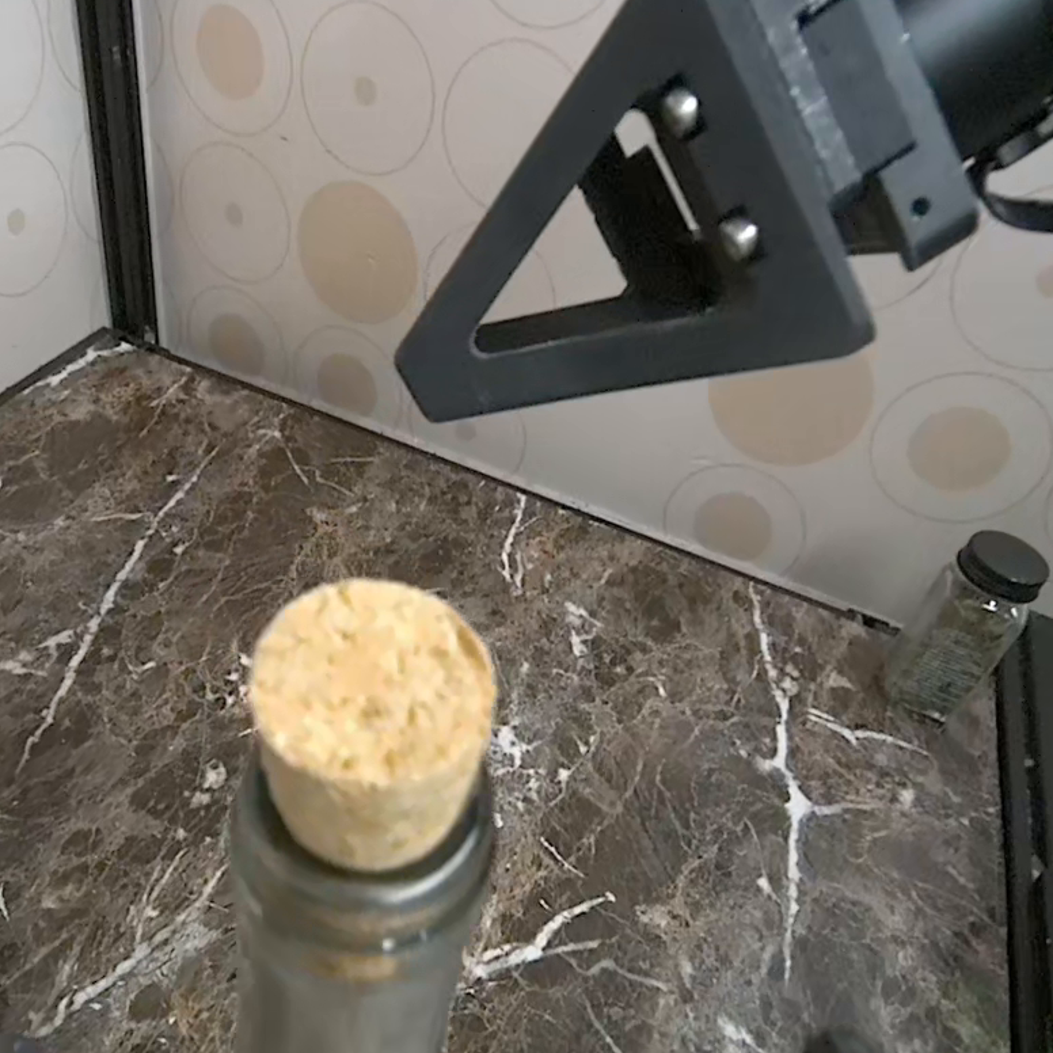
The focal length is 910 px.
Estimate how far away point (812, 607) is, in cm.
61.2
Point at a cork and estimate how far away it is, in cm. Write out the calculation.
Location: (376, 687)
Opposite edges: (254, 725), (491, 725)
Apparent size = 491 - 254 = 237 px
Physical size ~ 2.1 cm
Depth = focal length * physical size / apparent size = 910 * 2.1 / 237 = 8.1 cm
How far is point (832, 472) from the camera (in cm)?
64.1
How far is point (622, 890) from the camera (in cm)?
45.1
